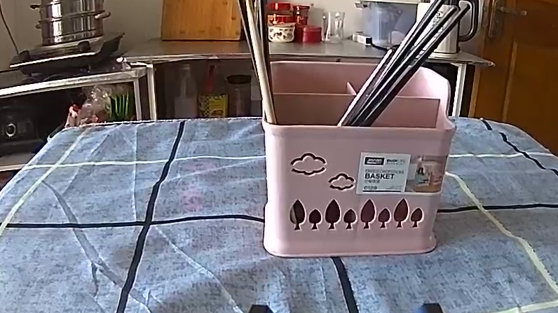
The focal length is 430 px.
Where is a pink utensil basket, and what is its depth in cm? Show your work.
Position in the image: (342, 189)
Endpoints: (266, 159), (446, 159)
Apparent size = 446 - 266 = 180 px
True size ≈ 13.7 cm
Depth = focal length * true size / apparent size = 430 * 13.7 / 180 = 32.7 cm
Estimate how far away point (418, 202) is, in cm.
34.2
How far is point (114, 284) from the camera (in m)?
0.28
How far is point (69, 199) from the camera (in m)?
0.39
